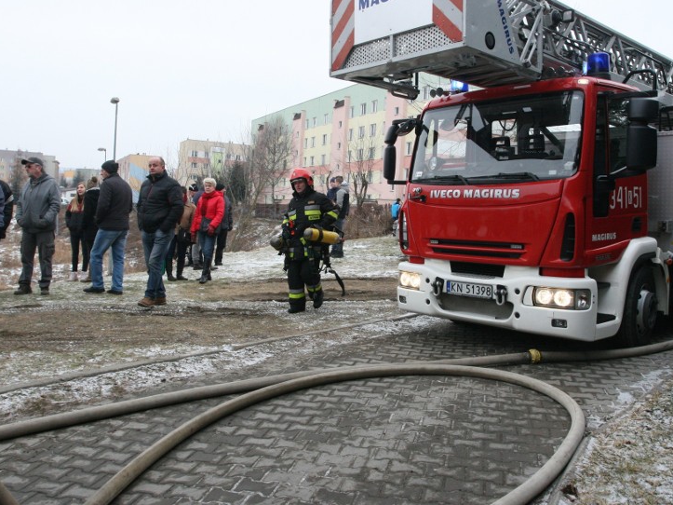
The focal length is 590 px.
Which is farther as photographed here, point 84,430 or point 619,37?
point 619,37

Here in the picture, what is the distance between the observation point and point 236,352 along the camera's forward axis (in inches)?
221

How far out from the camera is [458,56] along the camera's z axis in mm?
5164

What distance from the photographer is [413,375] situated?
4.85m

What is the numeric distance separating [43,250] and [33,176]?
1.07m

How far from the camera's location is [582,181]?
5.07m

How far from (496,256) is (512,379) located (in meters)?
1.27

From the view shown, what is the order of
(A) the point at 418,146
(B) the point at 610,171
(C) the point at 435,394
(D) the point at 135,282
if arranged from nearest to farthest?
(C) the point at 435,394, (B) the point at 610,171, (A) the point at 418,146, (D) the point at 135,282

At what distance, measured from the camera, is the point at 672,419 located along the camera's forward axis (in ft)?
12.7

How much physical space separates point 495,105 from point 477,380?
265cm

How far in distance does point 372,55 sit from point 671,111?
361cm

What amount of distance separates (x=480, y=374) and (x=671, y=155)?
346 cm

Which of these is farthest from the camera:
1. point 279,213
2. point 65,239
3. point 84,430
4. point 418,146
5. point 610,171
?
point 279,213

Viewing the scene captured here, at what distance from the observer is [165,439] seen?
3.31m

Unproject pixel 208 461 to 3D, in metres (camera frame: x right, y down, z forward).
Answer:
(-0.70, 1.15, 3.27)

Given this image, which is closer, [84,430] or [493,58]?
[84,430]

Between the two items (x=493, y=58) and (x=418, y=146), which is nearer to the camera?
(x=493, y=58)

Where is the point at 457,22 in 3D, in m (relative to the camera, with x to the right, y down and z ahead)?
(1.02, -1.94, 4.98)

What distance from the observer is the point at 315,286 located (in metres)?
7.89

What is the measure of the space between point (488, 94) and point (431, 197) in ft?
3.79

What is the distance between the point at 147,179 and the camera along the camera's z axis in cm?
813

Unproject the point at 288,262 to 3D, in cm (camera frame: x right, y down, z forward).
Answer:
(-62, 13, 764)

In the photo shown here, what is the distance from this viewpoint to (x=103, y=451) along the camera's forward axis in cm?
339
